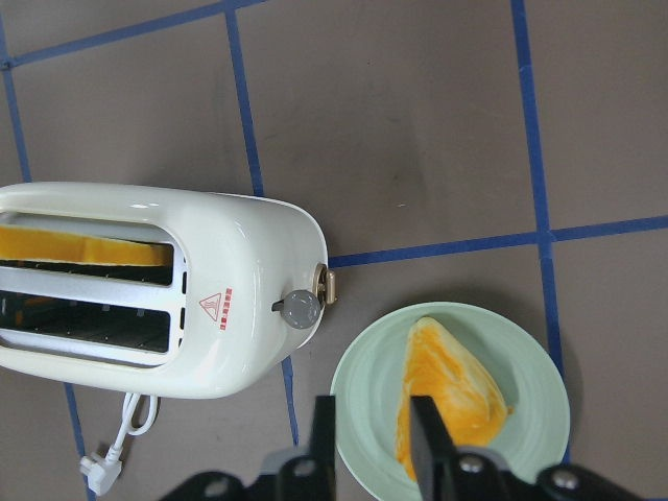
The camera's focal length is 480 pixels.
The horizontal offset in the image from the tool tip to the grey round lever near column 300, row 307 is 3.4 centimeters left.
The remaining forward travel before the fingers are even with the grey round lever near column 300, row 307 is 13.2 centimeters.
